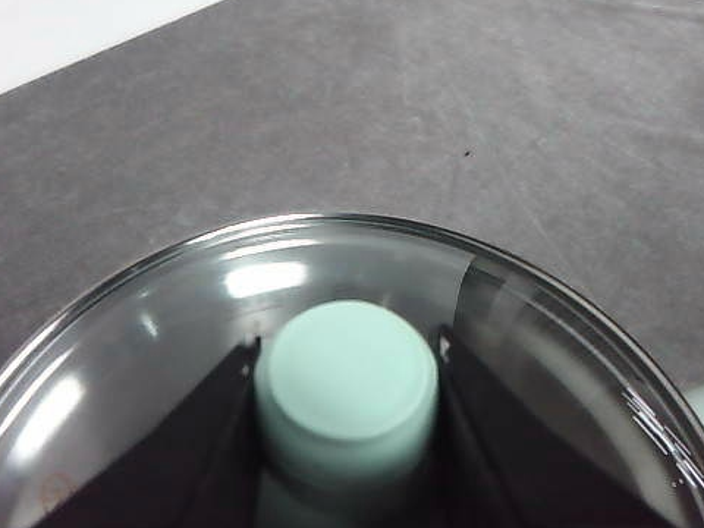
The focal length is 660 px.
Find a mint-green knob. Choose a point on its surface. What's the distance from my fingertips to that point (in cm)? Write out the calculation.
Where the fingertips would meet: at (352, 352), depth ~ 12.3 cm
Mint-green knob: at (346, 374), depth ~ 10.4 cm
Ahead = object depth - fingertip depth = 10.4 - 12.3 = -1.9 cm
Right of the fingertips ~ -0.1 cm
Down from the fingertips ~ -0.1 cm
Straight-line distance = sqrt(ahead**2 + right**2 + down**2) = sqrt((-1.9)**2 + (-0.1)**2 + (-0.1)**2) = 1.9 cm
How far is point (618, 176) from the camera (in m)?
0.44
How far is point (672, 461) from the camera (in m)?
0.14
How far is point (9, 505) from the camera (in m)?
0.14
